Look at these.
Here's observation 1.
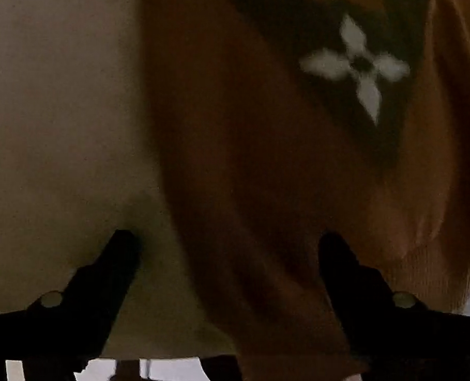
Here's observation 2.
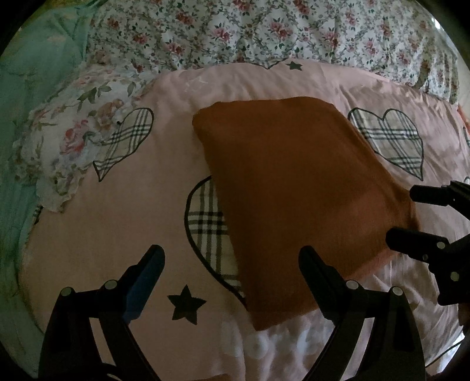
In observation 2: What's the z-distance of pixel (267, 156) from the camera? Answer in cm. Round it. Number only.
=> 23
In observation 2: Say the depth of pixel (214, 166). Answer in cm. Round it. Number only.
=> 24
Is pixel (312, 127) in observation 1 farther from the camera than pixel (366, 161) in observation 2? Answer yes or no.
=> No.
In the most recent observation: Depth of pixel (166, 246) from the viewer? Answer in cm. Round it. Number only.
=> 22
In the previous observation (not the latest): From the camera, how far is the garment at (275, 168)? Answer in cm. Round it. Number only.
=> 13
